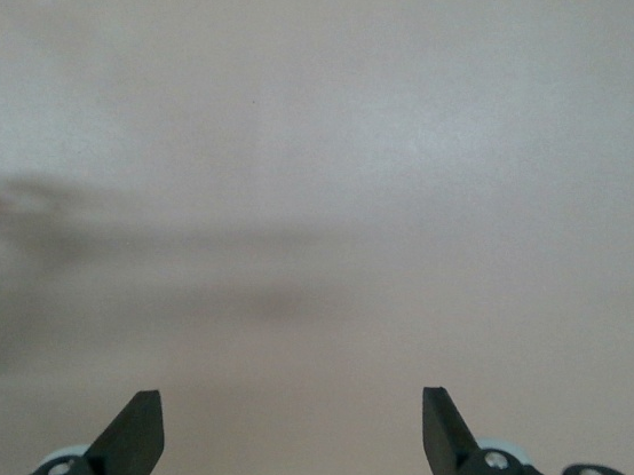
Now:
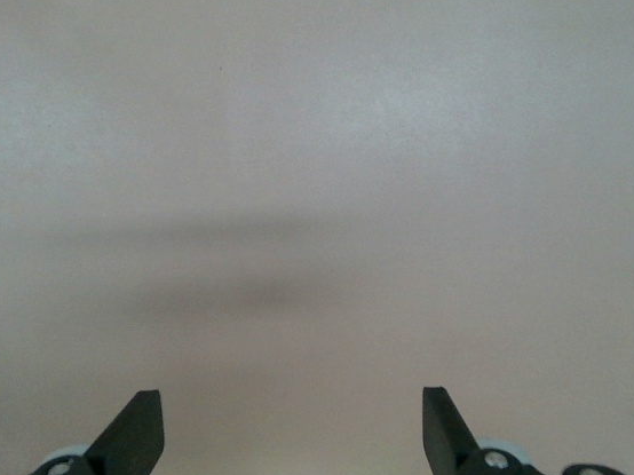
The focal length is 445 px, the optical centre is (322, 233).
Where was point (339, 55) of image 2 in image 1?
[374, 93]
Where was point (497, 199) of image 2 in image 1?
[531, 246]
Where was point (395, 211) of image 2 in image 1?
[424, 253]
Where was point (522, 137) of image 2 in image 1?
[560, 184]
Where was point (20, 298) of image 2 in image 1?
[37, 323]
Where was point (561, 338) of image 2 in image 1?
[595, 394]
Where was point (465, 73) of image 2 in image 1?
[502, 117]
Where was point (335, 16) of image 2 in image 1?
[372, 55]
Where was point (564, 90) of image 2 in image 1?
[605, 138]
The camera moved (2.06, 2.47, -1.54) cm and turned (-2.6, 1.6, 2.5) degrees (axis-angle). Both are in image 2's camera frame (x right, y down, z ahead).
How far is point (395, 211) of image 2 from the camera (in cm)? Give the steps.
Same point in image 1: (424, 253)
Lens distortion: small
Corrected for the turn = (424, 253) rotated by (2.6, -1.6, -2.5) degrees = (411, 229)
Parallax in y = 229 - 211 = 18 px
Pixels from centre = 229 - 233 = -4 px
Depth = (focal length · move down - pixels from centre · move ahead) / parallax = (445 · 2.47 - (-4) · (-1.54)) / 18 = (1099.15 - 6.16) / 18 = 1092.99 / 18 = 60.7 cm
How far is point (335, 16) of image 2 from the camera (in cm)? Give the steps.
Same point in image 1: (372, 55)
Lens distortion: small
Corrected for the turn = (372, 55) rotated by (2.6, -1.6, -2.5) degrees = (352, 30)
Parallax in x = 352 - 335 = 17 px
Pixels from centre = 352 - 322 = 30 px
Depth = (focal length · move right - pixels from centre · move ahead) / parallax = (445 · 2.06 - 30 · (-1.54)) / 17 = (916.7 - (-46.2)) / 17 = 962.9 / 17 = 56.6 cm
